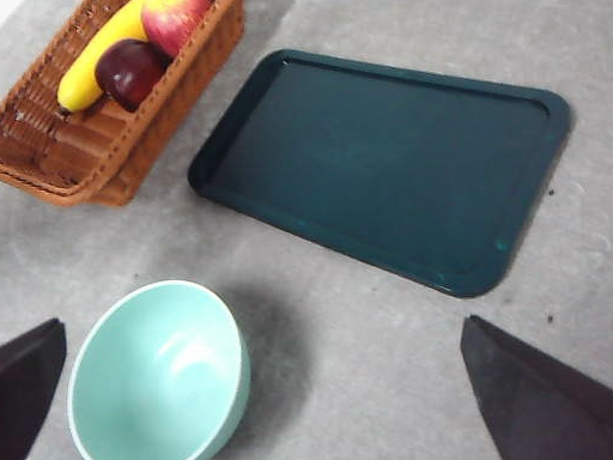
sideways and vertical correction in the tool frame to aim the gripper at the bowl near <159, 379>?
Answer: 7.4 cm left, then 18.3 cm down
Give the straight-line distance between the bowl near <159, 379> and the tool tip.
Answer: about 28.9 cm
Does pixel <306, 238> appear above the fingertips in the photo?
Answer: yes
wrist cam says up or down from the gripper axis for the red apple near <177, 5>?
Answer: up
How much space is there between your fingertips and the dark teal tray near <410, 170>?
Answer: about 29.7 cm
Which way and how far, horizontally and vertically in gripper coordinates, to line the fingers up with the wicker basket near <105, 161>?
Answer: 12.8 cm left, then 5.3 cm down
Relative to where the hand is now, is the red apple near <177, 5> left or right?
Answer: left
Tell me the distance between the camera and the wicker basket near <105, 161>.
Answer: about 43.7 cm
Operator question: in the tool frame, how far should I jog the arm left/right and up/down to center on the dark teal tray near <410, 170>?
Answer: 10.7 cm right, then 4.8 cm down
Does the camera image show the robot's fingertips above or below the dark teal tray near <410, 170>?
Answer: below
